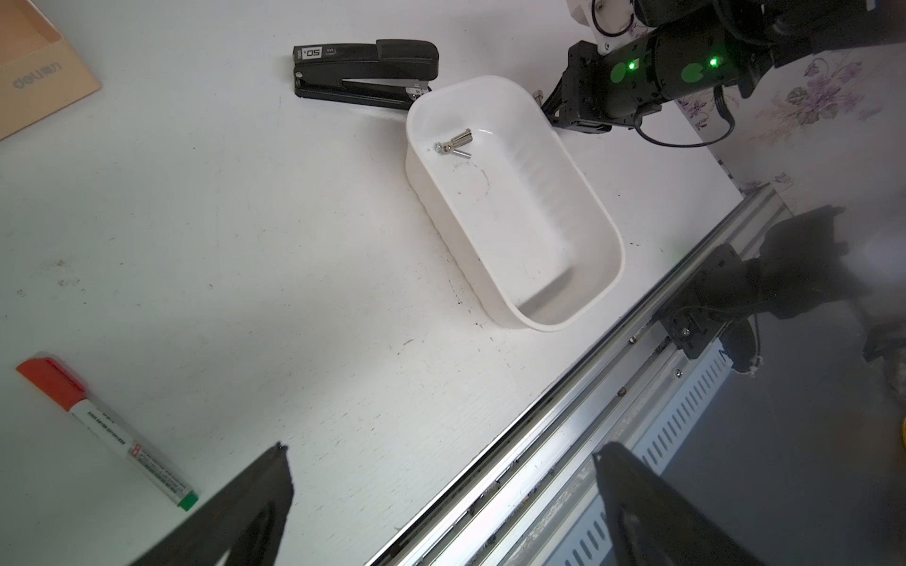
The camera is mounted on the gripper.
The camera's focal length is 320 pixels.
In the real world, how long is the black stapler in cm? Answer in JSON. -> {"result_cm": 14.5}
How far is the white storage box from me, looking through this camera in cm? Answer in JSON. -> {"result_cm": 37.7}
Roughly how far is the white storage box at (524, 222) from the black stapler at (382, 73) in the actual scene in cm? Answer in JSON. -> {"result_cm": 21.5}
